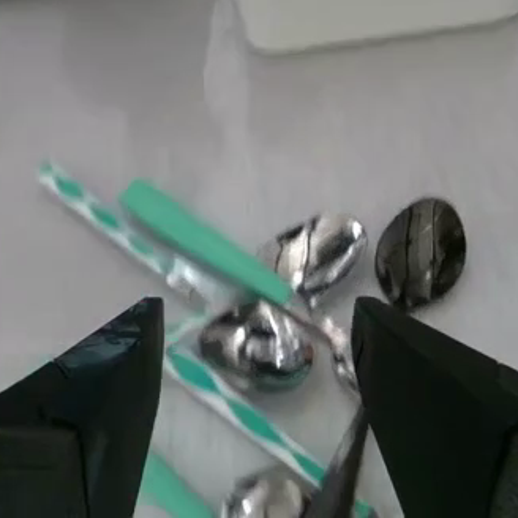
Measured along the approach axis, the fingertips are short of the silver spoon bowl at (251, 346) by 9.2 centimetres.
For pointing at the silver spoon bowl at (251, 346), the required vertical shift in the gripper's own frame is down.
